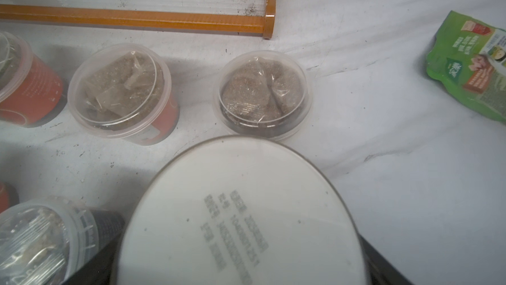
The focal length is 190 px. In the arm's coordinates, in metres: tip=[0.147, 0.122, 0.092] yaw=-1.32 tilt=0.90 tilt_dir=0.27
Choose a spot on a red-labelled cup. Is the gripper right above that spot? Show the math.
Red-labelled cup: pixel (20, 96)
Where the gripper would land: (242, 218)
Error right in the picture ~ -0.204 m
Error up in the picture ~ 0.093 m
Picture right, in the arm's axes = (cos(yaw), sin(yaw)) = (cos(-1.32), sin(-1.32)) = (0.248, -0.969)
Picture up, in the arm's axes = (-sin(yaw), cos(yaw)) = (0.969, 0.248)
Move = error right * picture right + error up * picture up = -0.204 * (0.248, -0.969) + 0.093 * (0.969, 0.248) = (0.040, 0.221) m
Target = tip + move = (0.147, 0.122) + (0.040, 0.221) = (0.187, 0.343) m
Length of the move = sqrt(0.040**2 + 0.221**2) = 0.225 m
Lined up (within 0.02 m)? 0.225 >= 0.02, so no
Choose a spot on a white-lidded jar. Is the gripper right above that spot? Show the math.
White-lidded jar: pixel (122, 102)
Where the gripper would land: (242, 218)
Error right in the picture ~ -0.096 m
Error up in the picture ~ 0.078 m
Picture right, in the arm's axes = (cos(yaw), sin(yaw)) = (cos(-1.32), sin(-1.32)) = (0.248, -0.969)
Picture up, in the arm's axes = (-sin(yaw), cos(yaw)) = (0.969, 0.248)
Move = error right * picture right + error up * picture up = -0.096 * (0.248, -0.969) + 0.078 * (0.969, 0.248) = (0.052, 0.112) m
Target = tip + move = (0.147, 0.122) + (0.052, 0.112) = (0.199, 0.234) m
Length of the move = sqrt(0.052**2 + 0.112**2) = 0.123 m
Lined up (within 0.02 m)? 0.123 >= 0.02, so no
